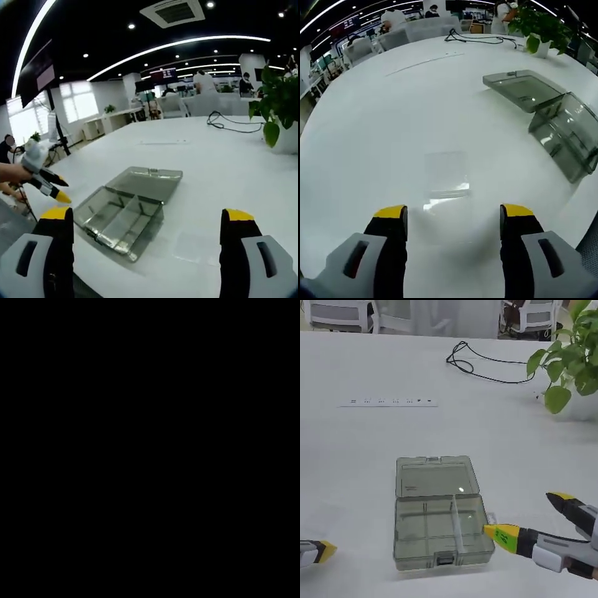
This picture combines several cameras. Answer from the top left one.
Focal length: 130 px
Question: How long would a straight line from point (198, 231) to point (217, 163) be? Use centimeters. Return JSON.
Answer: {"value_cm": 24.2}

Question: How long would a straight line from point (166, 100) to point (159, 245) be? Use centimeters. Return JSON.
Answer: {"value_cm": 221.7}

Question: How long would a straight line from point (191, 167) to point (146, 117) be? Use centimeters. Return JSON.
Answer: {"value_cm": 409.0}

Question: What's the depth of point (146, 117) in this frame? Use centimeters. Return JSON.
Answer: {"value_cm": 431.3}

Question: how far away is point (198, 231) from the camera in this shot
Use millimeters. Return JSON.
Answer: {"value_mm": 182}

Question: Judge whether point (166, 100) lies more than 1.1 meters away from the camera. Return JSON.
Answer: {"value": true}

